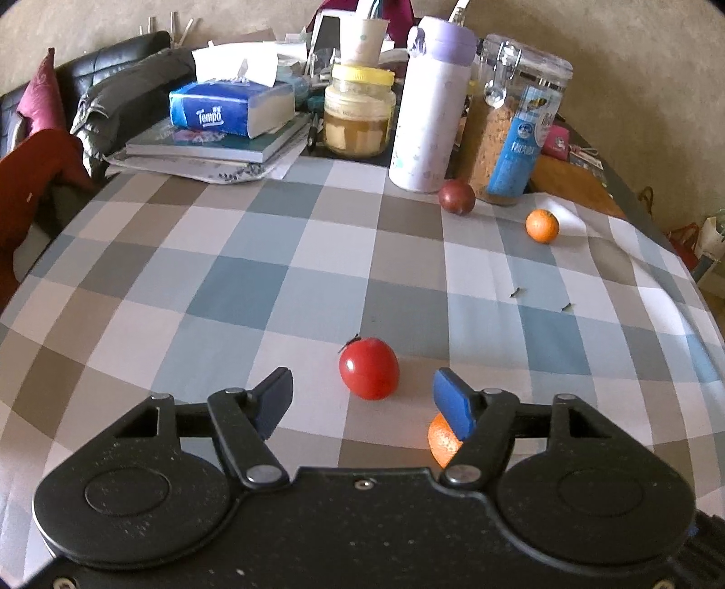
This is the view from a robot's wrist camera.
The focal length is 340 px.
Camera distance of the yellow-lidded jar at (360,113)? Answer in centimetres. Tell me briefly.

Seen from the camera, the yellow-lidded jar at (360,113) lies at a depth of 36 centimetres.

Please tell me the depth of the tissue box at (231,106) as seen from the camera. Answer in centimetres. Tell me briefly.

From the viewpoint of this photo, the tissue box at (231,106) is 35 centimetres away.

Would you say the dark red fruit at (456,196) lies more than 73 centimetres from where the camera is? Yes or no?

no

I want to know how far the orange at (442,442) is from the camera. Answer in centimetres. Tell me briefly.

The camera is separated from the orange at (442,442) by 17 centimetres.

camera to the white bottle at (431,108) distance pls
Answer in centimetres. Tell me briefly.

The distance from the camera to the white bottle at (431,108) is 30 centimetres.

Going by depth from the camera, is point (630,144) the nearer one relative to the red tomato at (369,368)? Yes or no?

no

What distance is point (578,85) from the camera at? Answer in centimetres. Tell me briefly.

In camera coordinates, point (578,85) has a depth of 107 centimetres.

